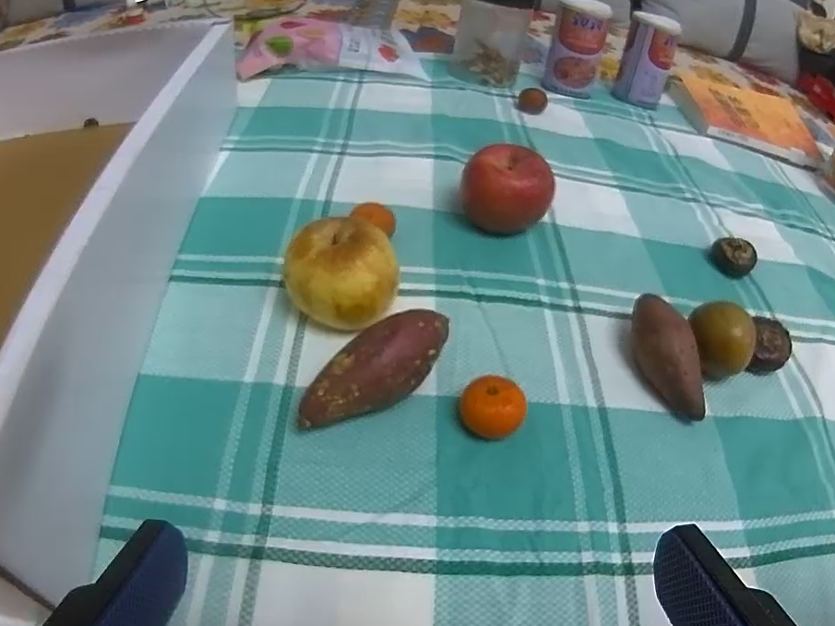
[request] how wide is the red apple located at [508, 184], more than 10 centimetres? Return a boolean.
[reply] False
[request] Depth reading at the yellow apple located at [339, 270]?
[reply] 29.8 centimetres
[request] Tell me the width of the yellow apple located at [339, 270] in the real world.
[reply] 6.4 centimetres
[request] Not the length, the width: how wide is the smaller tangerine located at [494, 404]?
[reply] 3.4 centimetres
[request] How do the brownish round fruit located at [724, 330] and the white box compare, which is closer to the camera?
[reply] The white box
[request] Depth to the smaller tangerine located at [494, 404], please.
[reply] 27.8 centimetres
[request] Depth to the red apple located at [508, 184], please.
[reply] 37.3 centimetres
